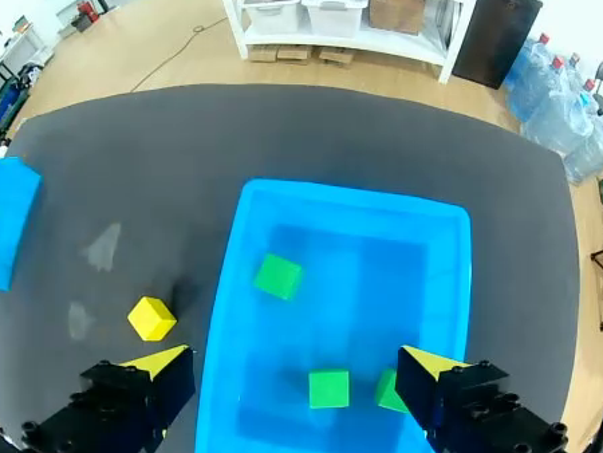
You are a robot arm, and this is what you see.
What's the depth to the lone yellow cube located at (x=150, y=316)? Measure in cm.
22.1
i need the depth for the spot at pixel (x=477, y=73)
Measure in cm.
113.4
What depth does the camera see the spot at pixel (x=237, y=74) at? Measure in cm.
135.3
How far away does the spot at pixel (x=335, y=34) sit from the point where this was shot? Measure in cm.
116.4
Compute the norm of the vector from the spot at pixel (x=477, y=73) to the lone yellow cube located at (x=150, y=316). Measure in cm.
167.8
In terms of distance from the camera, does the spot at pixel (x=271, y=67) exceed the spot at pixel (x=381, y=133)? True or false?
true
